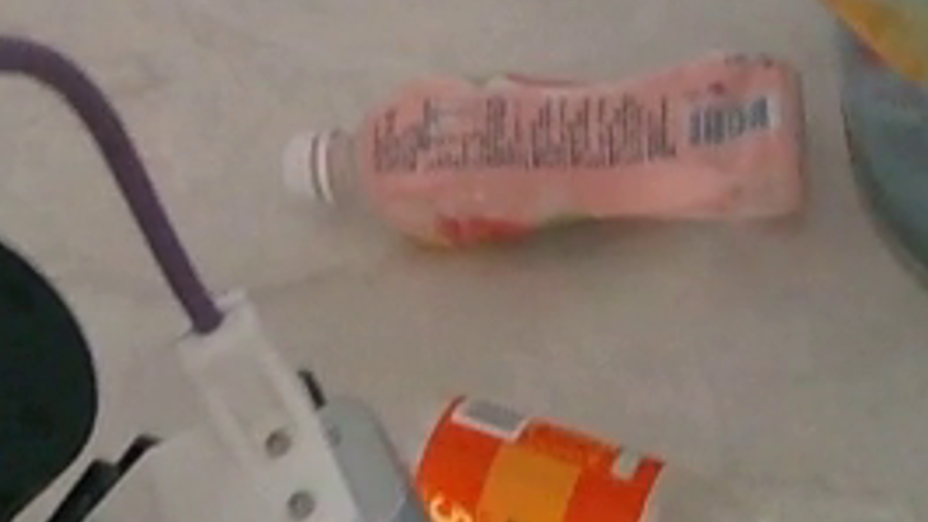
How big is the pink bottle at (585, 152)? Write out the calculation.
True size ~ 20.7 cm
Edges: (285, 176), (801, 135)
Size in the image = sqrt((801 - 285)**2 + (176 - 135)**2) = 518 px
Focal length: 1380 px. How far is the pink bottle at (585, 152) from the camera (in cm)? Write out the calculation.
Depth = focal length * true size / size in the image = 1380 * 20.7 / 518 = 55.1 cm
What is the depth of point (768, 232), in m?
0.546
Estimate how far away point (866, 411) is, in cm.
49.5
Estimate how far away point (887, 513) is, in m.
0.473
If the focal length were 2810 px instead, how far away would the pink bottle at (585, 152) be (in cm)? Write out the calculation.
Depth = focal length * true size / size in the image = 2810 * 20.7 / 518 = 112.3 cm
